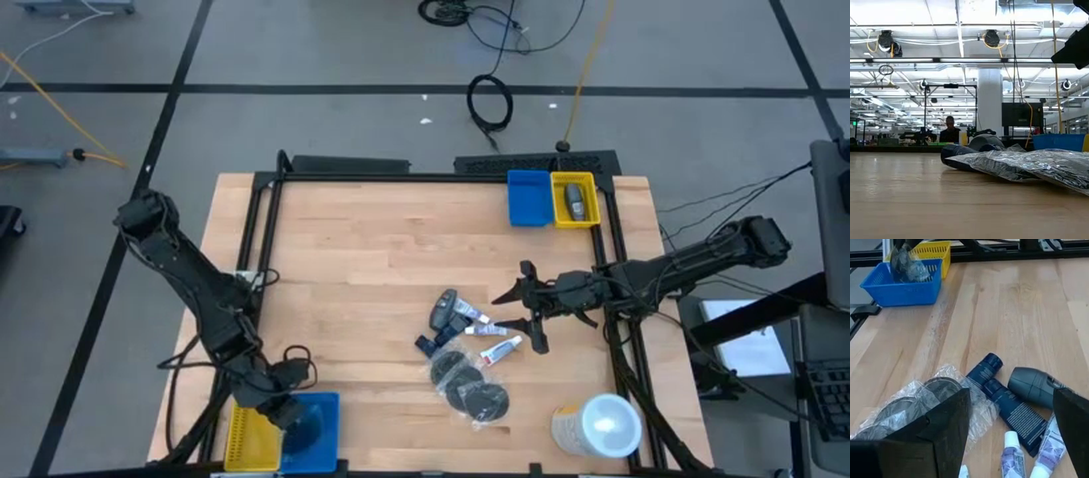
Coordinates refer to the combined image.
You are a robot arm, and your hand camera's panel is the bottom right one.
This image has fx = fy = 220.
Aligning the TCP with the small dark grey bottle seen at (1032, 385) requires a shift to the right.
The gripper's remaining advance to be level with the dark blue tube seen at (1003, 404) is 5.3 inches.
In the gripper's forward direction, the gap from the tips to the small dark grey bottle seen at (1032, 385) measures 5.4 inches.
